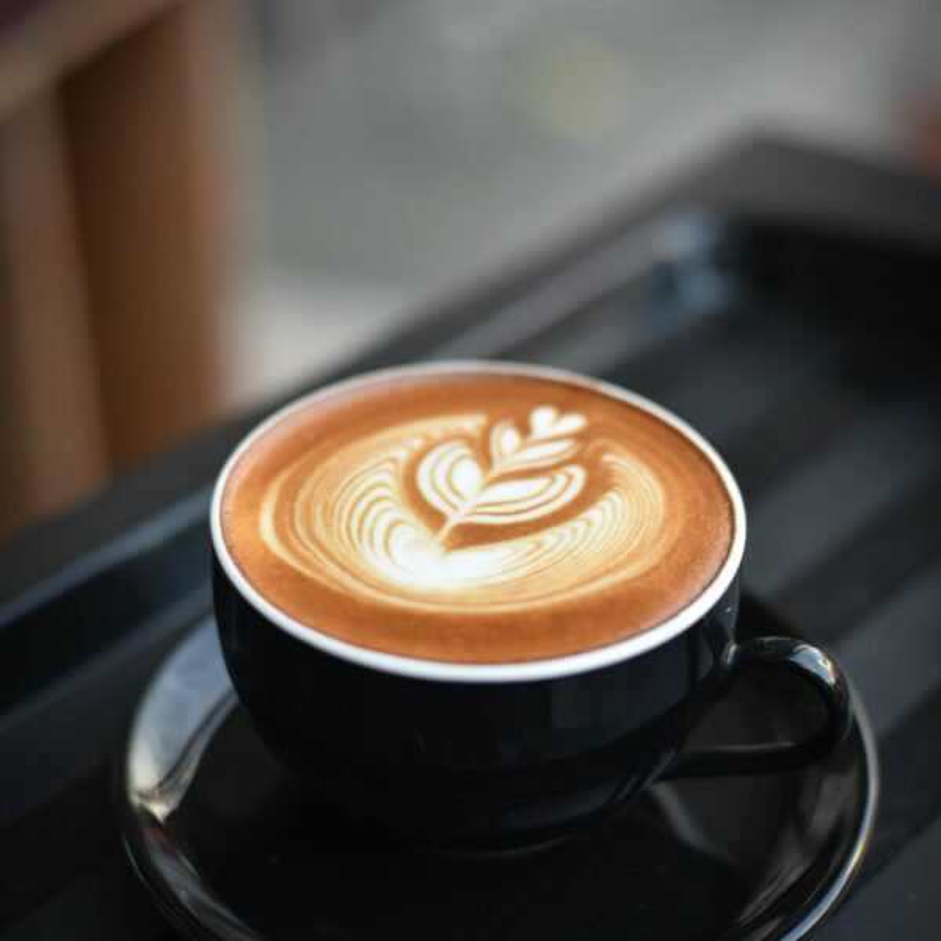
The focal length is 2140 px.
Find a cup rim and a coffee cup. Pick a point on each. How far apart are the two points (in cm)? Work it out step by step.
Cup rim: at (516, 665), depth ≈ 39.7 cm
Coffee cup: at (488, 603), depth ≈ 41.6 cm
Offset across the image ≈ 1.2 cm
Depth offset = 41.6 − 39.7 = 1.9 cm
Distance = √(offset across the image² + depth offset²) = √(1.2² + 1.9²) = 2.2 cm
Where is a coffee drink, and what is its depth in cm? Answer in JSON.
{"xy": [475, 516], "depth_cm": 44.8}
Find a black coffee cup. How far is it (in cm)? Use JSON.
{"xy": [508, 712], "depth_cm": 40.1}
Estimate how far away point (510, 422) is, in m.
0.48
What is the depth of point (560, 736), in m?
0.41
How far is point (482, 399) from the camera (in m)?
0.49
